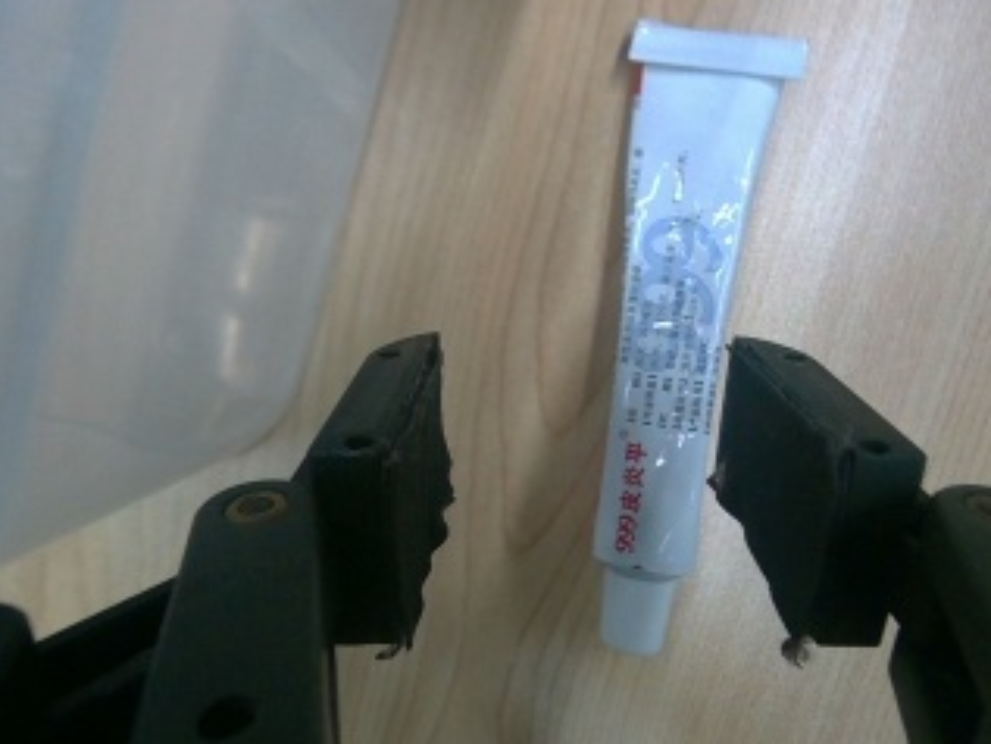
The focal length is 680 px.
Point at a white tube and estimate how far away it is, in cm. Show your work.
Location: (714, 73)
Edge pixels: (643, 651), (720, 36)
Span in the image = √((720 − 643)² + (651 − 36)²) = 620 px
Real span ≈ 12.5 cm
Depth = focal length × real span / span in the image = 680 × 12.5 / 620 = 13.7 cm
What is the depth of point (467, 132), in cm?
14.9
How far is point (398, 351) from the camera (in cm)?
10.3
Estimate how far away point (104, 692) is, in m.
0.06
